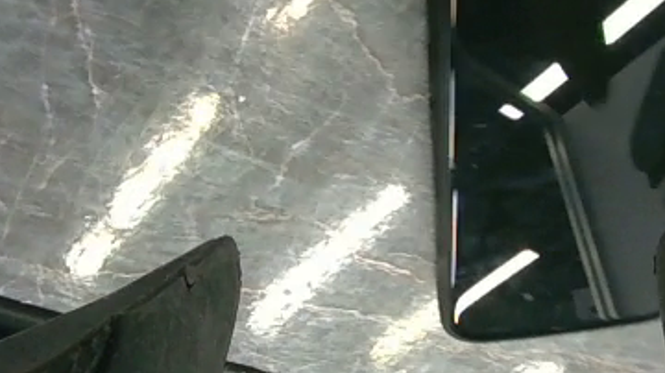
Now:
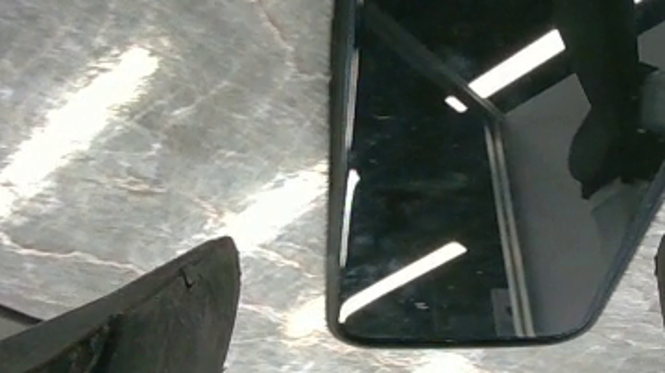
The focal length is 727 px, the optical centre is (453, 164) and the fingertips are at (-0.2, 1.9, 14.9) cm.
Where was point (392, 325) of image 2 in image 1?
[502, 319]
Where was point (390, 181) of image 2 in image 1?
[491, 183]
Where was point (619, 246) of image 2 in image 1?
out of view
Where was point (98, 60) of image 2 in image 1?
[227, 108]
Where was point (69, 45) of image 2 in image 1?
[203, 98]
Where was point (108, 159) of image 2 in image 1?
[239, 195]
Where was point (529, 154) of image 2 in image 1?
[594, 149]
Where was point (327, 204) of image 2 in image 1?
[435, 211]
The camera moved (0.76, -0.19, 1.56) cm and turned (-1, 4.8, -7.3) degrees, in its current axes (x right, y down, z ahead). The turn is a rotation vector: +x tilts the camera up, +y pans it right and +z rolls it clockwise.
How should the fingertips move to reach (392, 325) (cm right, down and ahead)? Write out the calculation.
Match in image 1: (502, 319)
Lens distortion: small
Corrected for the turn = (502, 319) rotated by (1, -4.8, 7.3) degrees = (422, 307)
Disparity in x = 422 - 392 = 30 px
Pixels from centre = 422 - 453 = -31 px
Depth = (focal length * move right - pixels from centre * move ahead) / disparity = (727 * 0.76 - (-31) * 1.56) / 30 = (552.52 - (-48.36)) / 30 = 600.88 / 30 = 20.0 cm
Right of the camera = (x - centre x) * depth / focal length = (392 - 453) * 20.0 / 727 = -1.7 cm
Down from the camera = (y - centre y) * depth / focal length = (325 - 164) * 20.0 / 727 = 4.4 cm
Offset = (right, down, depth) - fingertips = (-1.7, 4.4, 20.0) - (-0.2, 1.9, 14.9) = (-1.5, 2.5, 5.1) cm
Between the fingers? no
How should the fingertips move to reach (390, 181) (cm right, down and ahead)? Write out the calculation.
Match in image 1: (491, 183)
Lens distortion: small
Corrected for the turn = (491, 183) rotated by (1, -4.8, 7.3) degrees = (428, 171)
Disparity in x = 428 - 390 = 38 px
Pixels from centre = 428 - 453 = -25 px
Depth = (focal length * move right - pixels from centre * move ahead) / disparity = (727 * 0.76 - (-25) * 1.56) / 38 = (552.52 - (-39)) / 38 = 591.52 / 38 = 15.6 cm
Right of the camera = (x - centre x) * depth / focal length = (390 - 453) * 15.6 / 727 = -1.4 cm
Down from the camera = (y - centre y) * depth / focal length = (181 - 164) * 15.6 / 727 = 0.4 cm
Offset = (right, down, depth) - fingertips = (-1.4, 0.4, 15.6) - (-0.2, 1.9, 14.9) = (-1.2, -1.5, 0.7) cm
Between the fingers? no
